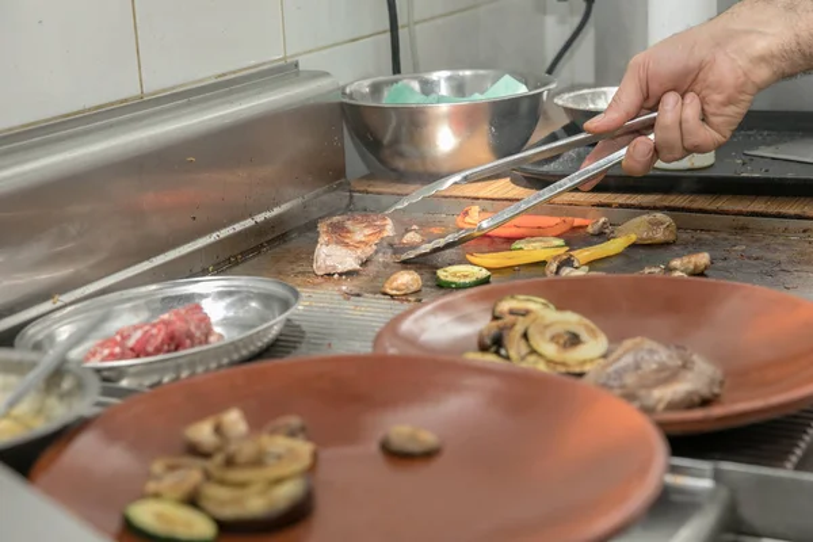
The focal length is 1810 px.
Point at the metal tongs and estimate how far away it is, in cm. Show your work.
Position in the image: (529, 199)
Opposite edges: (399, 259), (653, 123)
Span in pixels = √((653 - 399)² + (259 - 123)²) = 288 px
Real span ≈ 24.2 cm
Distance = focal length · real span / span in pixels = 1810 · 24.2 / 288 = 152.1 cm
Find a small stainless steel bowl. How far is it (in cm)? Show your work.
Position in the image: (442, 121)
Opposite edges: (350, 132), (539, 113)
Span in pixels = √((539 - 350)² + (132 - 113)²) = 190 px
Real span ≈ 18.6 cm
Distance = focal length · real span / span in pixels = 1810 · 18.6 / 190 = 177.2 cm
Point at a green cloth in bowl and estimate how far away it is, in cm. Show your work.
Position in the image: (418, 98)
Opposite edges: (384, 98), (527, 88)
Span in pixels = √((527 - 384)² + (98 - 88)²) = 143 px
Real span ≈ 14.5 cm
Distance = focal length · real span / span in pixels = 1810 · 14.5 / 143 = 183.5 cm
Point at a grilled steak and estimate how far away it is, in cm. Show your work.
Position in the image: (657, 376)
Opposite edges: (590, 371), (722, 384)
Span in pixels = √((722 - 590)² + (384 - 371)²) = 133 px
Real span ≈ 8.3 cm
Distance = focal length · real span / span in pixels = 1810 · 8.3 / 133 = 113.0 cm
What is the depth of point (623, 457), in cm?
101.0
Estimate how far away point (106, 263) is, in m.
1.450
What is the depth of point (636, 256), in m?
1.538
